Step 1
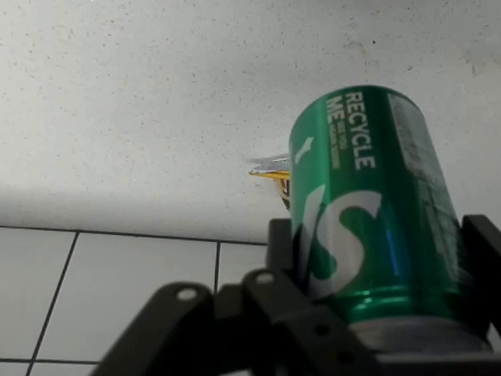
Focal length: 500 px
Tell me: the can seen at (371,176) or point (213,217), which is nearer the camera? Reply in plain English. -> That would be the can seen at (371,176).
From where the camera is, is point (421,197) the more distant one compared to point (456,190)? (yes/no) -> No
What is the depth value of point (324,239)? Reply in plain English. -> Somewhere near 144 mm.
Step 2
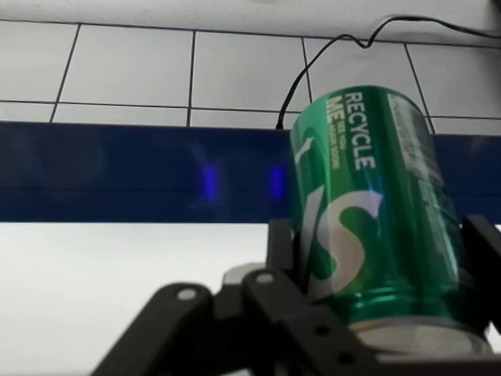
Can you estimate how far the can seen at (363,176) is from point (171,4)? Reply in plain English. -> Best guess: 822 mm.
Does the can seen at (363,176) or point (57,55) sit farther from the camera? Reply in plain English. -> The farther one is point (57,55).
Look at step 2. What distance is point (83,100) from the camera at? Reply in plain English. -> About 806 mm.
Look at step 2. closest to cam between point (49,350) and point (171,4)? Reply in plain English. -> Point (49,350) is closest.
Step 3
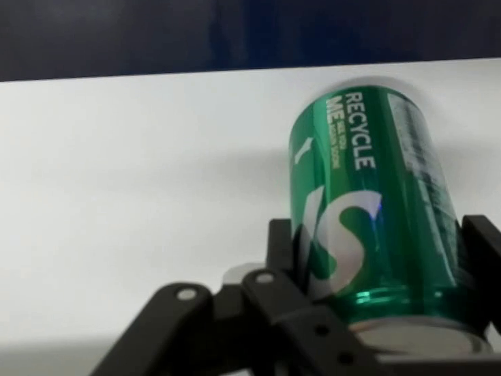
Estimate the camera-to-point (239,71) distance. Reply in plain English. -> I'd estimate 203 mm.
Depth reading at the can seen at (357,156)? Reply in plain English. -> Around 159 mm.
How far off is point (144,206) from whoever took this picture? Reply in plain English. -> It's about 257 mm away.
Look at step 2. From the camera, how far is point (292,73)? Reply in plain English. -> It's about 881 mm away.
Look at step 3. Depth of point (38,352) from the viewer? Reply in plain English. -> Close to 394 mm.
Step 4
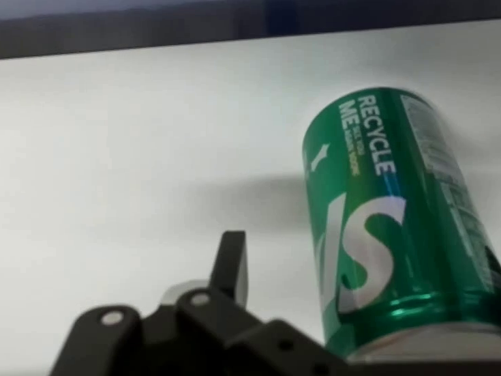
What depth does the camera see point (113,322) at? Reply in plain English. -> Somewhere near 108 mm.
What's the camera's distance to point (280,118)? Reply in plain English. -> 198 mm, roughly.
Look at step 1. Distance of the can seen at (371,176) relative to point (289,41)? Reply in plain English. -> Best guess: 418 mm.
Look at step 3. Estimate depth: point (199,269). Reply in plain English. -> Looks like 299 mm.
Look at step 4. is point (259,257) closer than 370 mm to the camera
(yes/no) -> Yes
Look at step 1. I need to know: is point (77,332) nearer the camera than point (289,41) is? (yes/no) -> No
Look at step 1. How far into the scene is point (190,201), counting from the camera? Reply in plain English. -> Maybe 698 mm.
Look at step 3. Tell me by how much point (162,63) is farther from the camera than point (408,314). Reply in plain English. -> Around 87 mm deeper.
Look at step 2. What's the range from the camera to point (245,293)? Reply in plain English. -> The camera is 121 mm from point (245,293).
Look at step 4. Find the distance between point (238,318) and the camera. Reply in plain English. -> That's 106 mm.
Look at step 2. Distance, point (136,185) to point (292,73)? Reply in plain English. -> It's about 641 mm.
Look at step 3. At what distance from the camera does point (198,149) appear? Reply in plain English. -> About 231 mm from the camera.
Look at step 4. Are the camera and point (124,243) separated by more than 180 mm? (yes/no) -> Yes
